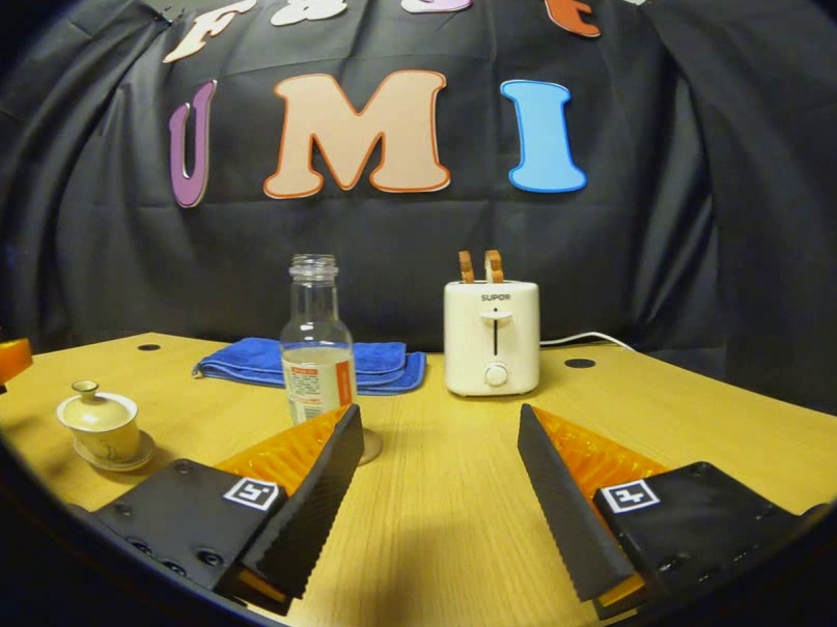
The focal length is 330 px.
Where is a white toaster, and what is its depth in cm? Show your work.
Location: (492, 310)
Endpoints: (444, 337), (538, 337)
Apparent size = 538 − 444 = 94 px
Physical size ≈ 11.9 cm
Distance from the camera = focal length × physical size / apparent size = 330 × 11.9 / 94 = 41.8 cm
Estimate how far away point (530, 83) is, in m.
0.617
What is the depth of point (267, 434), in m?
0.264
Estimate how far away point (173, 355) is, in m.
0.460
